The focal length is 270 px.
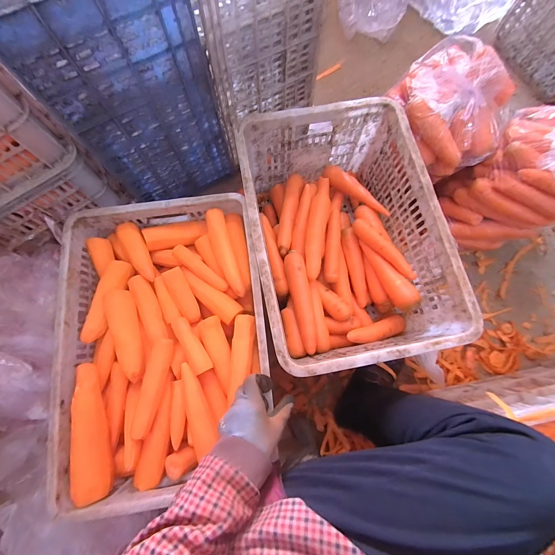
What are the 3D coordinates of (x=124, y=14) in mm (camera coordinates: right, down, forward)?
(-211, -363, 369)

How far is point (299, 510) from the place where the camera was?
0.299 metres

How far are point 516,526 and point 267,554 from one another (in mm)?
251

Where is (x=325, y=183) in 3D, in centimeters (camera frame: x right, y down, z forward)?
(12.4, -24.2, 69.0)

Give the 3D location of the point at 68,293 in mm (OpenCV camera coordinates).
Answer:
(-369, 29, 475)

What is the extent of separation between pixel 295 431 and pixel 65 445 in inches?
18.30

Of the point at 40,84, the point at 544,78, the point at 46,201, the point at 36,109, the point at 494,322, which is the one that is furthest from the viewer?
the point at 544,78

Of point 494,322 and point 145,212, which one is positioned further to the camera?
point 494,322

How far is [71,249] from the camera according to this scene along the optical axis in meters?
0.494

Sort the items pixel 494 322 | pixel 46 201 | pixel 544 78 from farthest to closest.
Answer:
1. pixel 544 78
2. pixel 494 322
3. pixel 46 201

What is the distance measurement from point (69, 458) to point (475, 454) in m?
0.569

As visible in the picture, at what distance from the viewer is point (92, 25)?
1.196ft

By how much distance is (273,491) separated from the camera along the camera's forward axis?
340mm

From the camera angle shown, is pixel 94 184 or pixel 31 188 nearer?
pixel 31 188

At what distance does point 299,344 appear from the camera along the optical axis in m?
0.584

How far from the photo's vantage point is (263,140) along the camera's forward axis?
61.2 cm

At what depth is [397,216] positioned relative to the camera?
628 mm

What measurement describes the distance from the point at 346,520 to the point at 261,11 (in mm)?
783

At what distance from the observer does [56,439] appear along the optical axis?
41.6cm

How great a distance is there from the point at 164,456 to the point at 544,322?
964 mm

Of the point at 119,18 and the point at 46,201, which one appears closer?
the point at 119,18

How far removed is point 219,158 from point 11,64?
41.0cm

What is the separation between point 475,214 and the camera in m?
0.659
